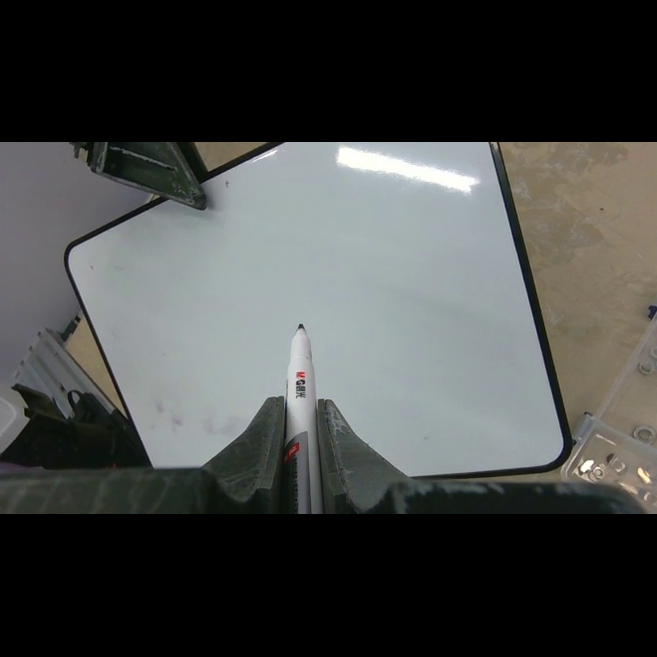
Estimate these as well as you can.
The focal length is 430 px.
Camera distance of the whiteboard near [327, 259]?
Roughly 342 millimeters

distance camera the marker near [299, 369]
Roughly 145 millimeters

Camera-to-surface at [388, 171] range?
Roughly 309 millimeters

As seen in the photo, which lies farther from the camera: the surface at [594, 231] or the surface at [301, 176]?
The surface at [594, 231]

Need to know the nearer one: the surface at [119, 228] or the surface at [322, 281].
The surface at [322, 281]

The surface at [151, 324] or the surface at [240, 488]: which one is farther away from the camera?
The surface at [151, 324]

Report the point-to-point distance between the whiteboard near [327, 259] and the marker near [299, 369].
Roughly 208 millimeters

